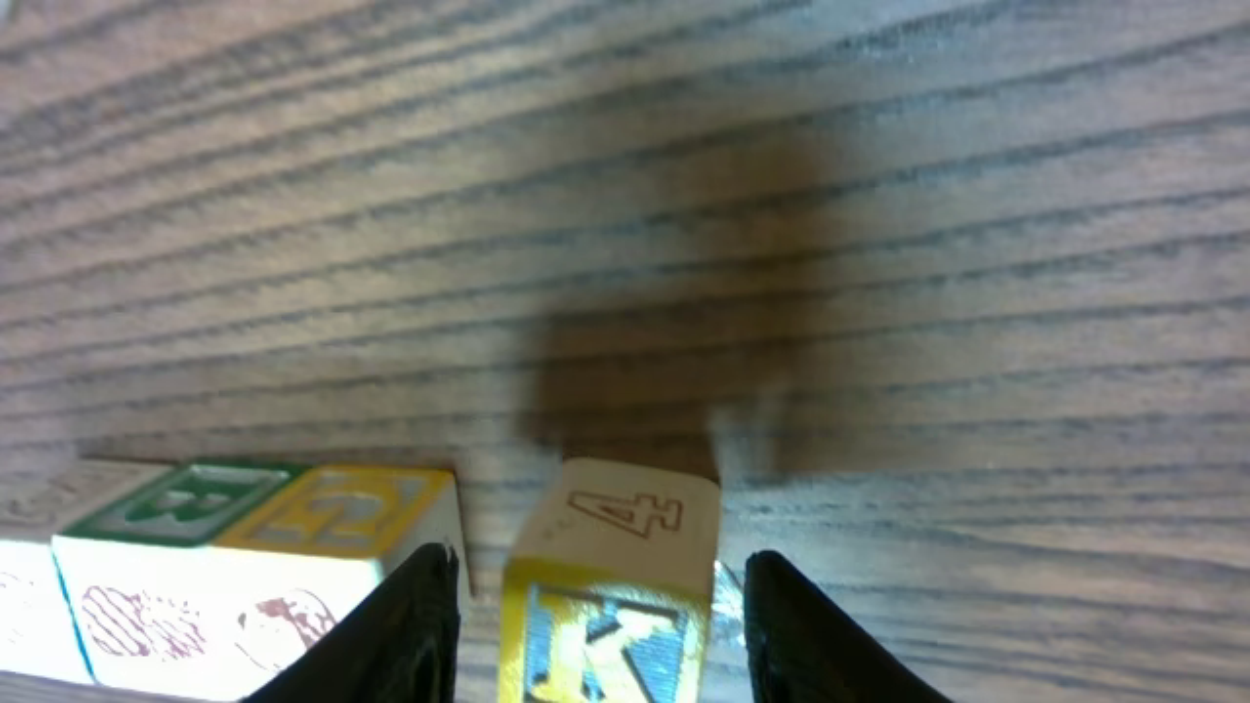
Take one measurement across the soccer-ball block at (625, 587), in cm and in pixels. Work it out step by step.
Physical span ≈ 2.9 cm
Edges: (504, 576), (712, 595)
Span in the image = √((712 - 504)² + (595 - 576)²) = 209 px
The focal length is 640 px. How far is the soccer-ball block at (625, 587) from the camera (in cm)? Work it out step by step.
Distance from the camera = focal length · physical span / span in the image = 640 · 2.9 / 209 = 8.9 cm
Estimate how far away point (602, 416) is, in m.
0.112
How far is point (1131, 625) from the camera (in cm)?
10.5
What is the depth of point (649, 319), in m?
0.106
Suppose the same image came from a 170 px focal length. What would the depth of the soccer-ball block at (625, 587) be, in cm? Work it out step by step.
Distance from the camera = focal length · physical span / span in the image = 170 · 2.9 / 209 = 2.4 cm
